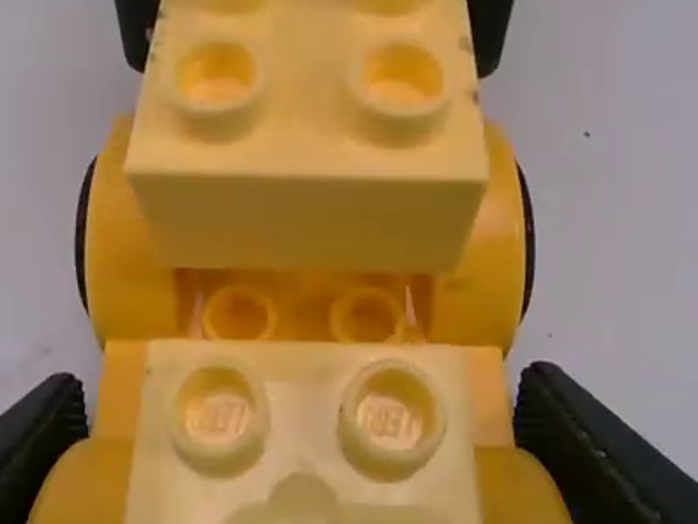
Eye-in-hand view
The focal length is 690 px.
What's the z-distance of the yellow block located at x=307, y=127 from the camera?
[A] 6.4 cm
[B] 12.5 cm
[C] 24.1 cm
[A] 6.4 cm

how far is the yellow block located at x=307, y=127 off the gripper line vertically in the hand cam
[A] down by 4.7 cm
[B] up by 4.7 cm
[B] up by 4.7 cm

